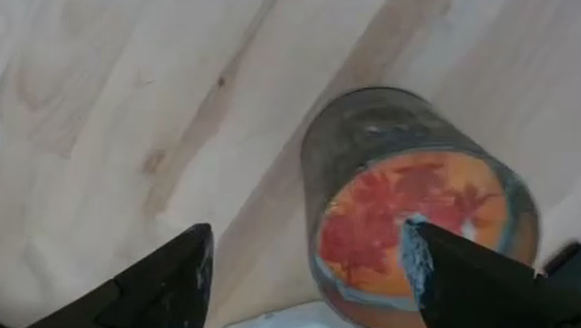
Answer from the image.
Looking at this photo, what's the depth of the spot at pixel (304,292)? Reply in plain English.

The depth of the spot at pixel (304,292) is 268 millimeters.

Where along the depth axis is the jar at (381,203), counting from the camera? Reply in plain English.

The range from the camera to the jar at (381,203) is 146 millimeters.

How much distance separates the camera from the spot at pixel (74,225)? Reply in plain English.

The spot at pixel (74,225) lies at roughly 252 millimeters from the camera.

